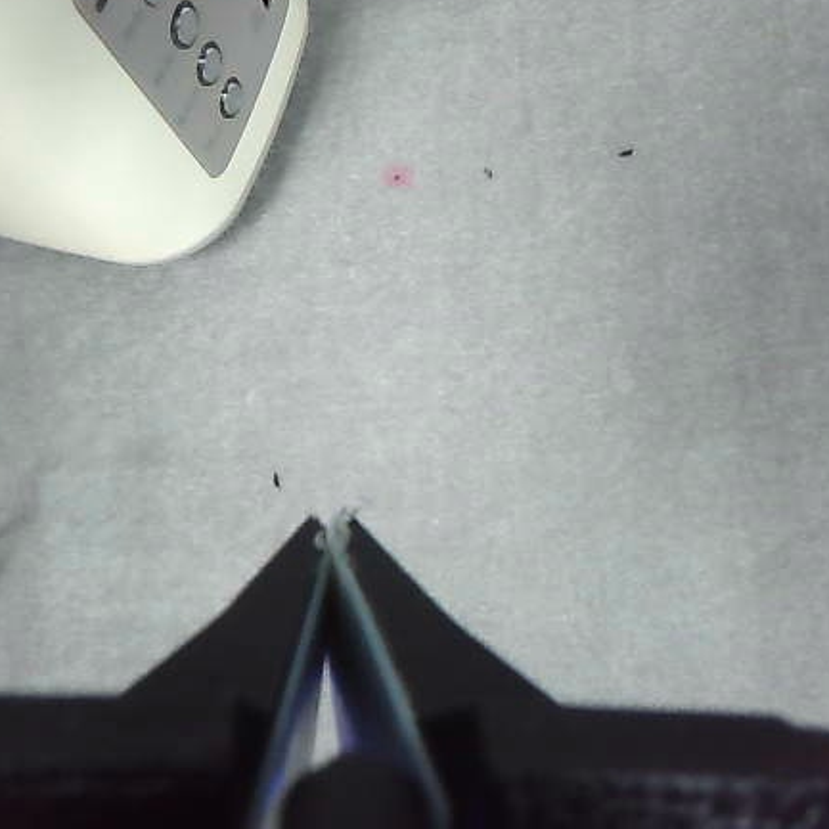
(1) Would rotating the camera to the right push the button located at (x=209, y=67) further from the centre of view?
Solution: yes
(2) Which way would a fan aimed from the button located at (x=209, y=67) at the toaster located at (x=66, y=81) push the air, right or left as seen by the camera?
Solution: left
